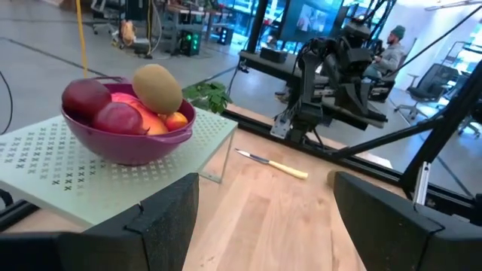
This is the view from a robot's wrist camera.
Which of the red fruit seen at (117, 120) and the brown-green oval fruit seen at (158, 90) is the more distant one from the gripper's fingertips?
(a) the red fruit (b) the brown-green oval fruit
b
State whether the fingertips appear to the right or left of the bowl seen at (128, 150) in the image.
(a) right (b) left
a
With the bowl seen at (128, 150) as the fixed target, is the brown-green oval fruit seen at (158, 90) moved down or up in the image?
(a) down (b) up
a
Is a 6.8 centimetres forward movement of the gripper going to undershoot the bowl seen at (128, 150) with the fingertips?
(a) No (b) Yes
b
